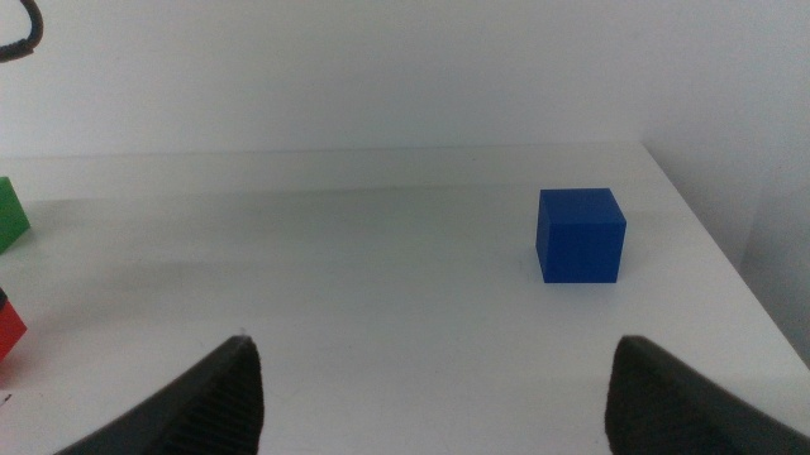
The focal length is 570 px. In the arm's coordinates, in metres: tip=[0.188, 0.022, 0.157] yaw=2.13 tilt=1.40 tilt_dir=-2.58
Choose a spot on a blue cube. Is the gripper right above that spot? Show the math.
Blue cube: pixel (581, 236)
Spot straight below the gripper: below the image
Error right in the image ~ 0.110 m
Error up in the image ~ 0.250 m
Image right, in the arm's axes = (cos(yaw), sin(yaw)) = (cos(2.13), sin(2.13)) = (-0.531, 0.848)
Image up, in the arm's axes = (-sin(yaw), cos(yaw)) = (-0.848, -0.531)
Move = error right * image right + error up * image up = 0.110 * (-0.531, 0.848) + 0.250 * (-0.848, -0.531) = (-0.270, -0.039) m
Target = tip + move = (0.188, 0.022) + (-0.270, -0.039) = (-0.082, -0.017) m
Length of the move = sqrt((-0.270)**2 + (-0.039)**2) = 0.273 m
Lined up (within 0.02 m)? 0.273 >= 0.02, so no
